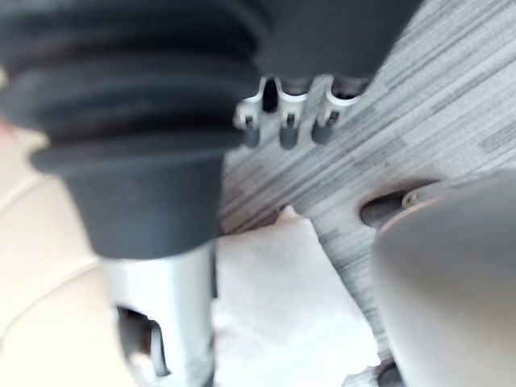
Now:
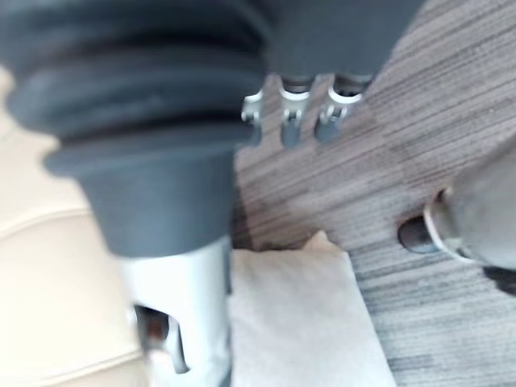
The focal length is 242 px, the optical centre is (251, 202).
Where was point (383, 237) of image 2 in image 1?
[291, 158]
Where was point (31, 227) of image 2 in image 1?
[23, 189]
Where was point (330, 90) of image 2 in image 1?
on the gripper
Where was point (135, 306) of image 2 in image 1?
on the gripper
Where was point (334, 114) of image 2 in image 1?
on the gripper
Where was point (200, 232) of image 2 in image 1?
on the gripper
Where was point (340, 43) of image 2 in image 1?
on the gripper
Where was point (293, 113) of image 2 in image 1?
on the gripper
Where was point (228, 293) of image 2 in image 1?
on the gripper
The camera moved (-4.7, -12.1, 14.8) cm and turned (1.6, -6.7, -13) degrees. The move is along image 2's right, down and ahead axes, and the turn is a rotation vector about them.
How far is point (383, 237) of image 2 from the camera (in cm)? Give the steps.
Match in image 1: (291, 158)
Lens distortion: small
Corrected for the turn = (291, 158) rotated by (-1.6, 6.7, 13) degrees = (329, 177)
Shift in y = 177 - 237 = -60 px
Pixels from centre = 177 - 202 = -25 px
Depth = (focal length · move down - pixels from centre · move ahead) / shift = (242 · (-12.1) - (-25) · 14.8) / (-60) = (-2928.2 - (-370)) / (-60) = -2558.2 / (-60) = 42.6 cm
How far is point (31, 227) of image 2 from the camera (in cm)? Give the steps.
Match in image 1: (23, 189)
Lens distortion: small
Corrected for the turn = (23, 189) rotated by (-1.6, 6.7, 13) degrees = (79, 154)
Shift in y = 154 - 227 = -73 px
Pixels from centre = 154 - 202 = -48 px
Depth = (focal length · move down - pixels from centre · move ahead) / shift = (242 · (-12.1) - (-48) · 14.8) / (-73) = (-2928.2 - (-710.4)) / (-73) = -2217.8 / (-73) = 30.4 cm
